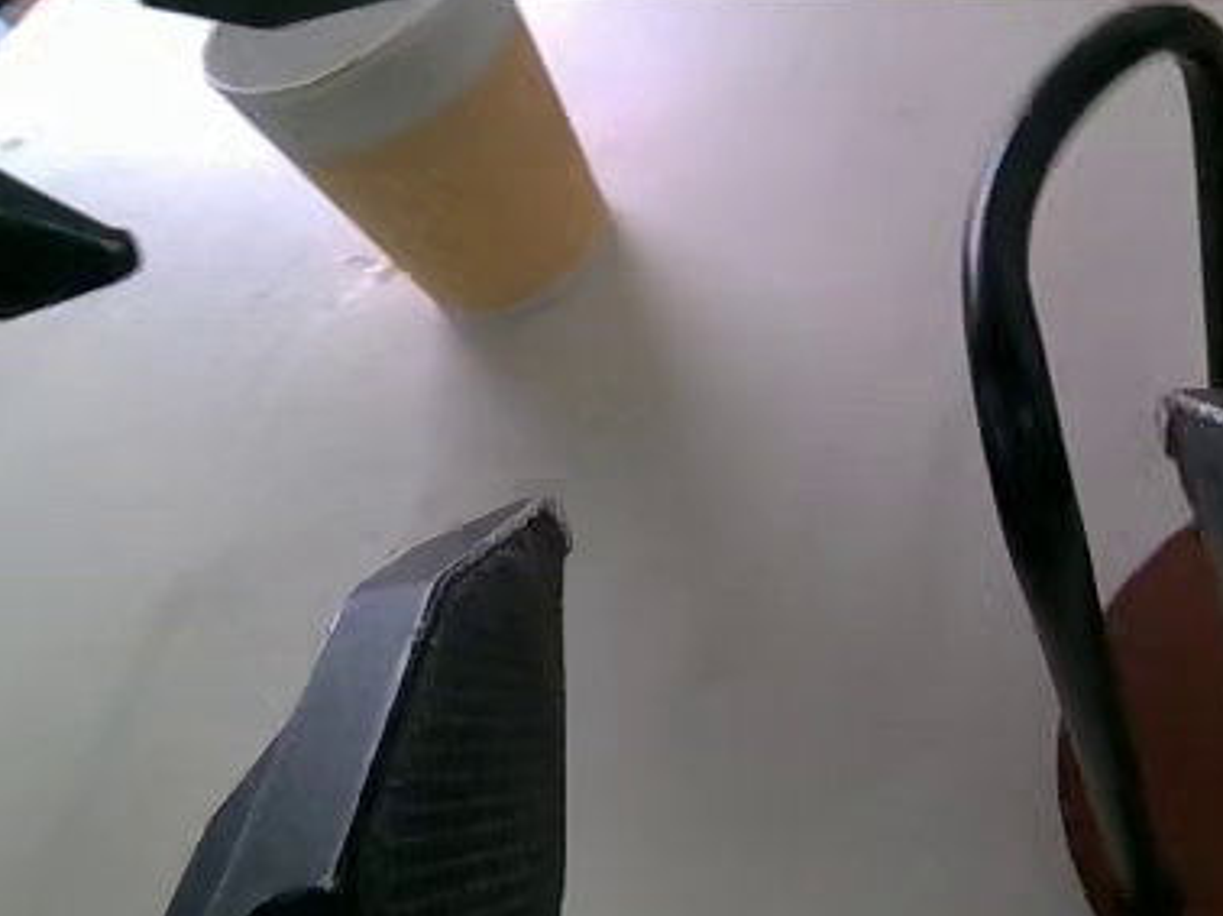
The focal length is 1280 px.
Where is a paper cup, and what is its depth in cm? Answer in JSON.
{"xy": [418, 105], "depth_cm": 27.9}
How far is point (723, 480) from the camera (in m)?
0.269
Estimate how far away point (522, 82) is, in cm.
30.6
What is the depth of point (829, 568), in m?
0.244
